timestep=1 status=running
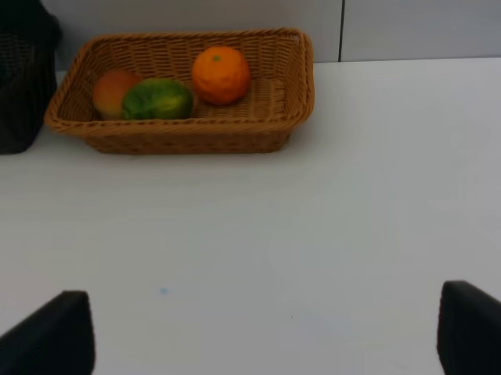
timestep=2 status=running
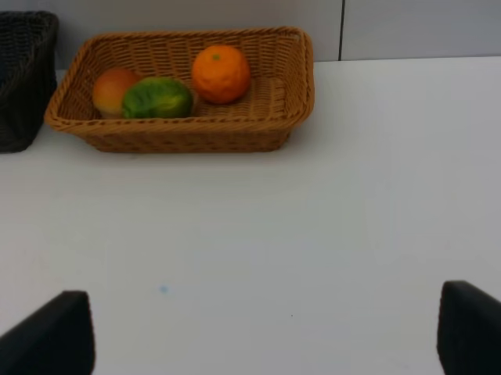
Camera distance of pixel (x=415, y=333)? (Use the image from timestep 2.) Approx. 0.395 m.
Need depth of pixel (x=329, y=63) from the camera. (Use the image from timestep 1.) Approx. 0.657 m.
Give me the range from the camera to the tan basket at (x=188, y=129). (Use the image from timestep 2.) Approx. 0.494 m.
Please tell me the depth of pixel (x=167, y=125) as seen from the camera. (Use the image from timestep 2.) Approx. 0.497 m.
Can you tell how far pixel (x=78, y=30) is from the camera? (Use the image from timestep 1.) Approx. 0.633 m.
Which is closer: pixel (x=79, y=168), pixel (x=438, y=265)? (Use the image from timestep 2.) Pixel (x=438, y=265).
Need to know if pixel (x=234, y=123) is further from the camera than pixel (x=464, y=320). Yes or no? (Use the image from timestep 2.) Yes.
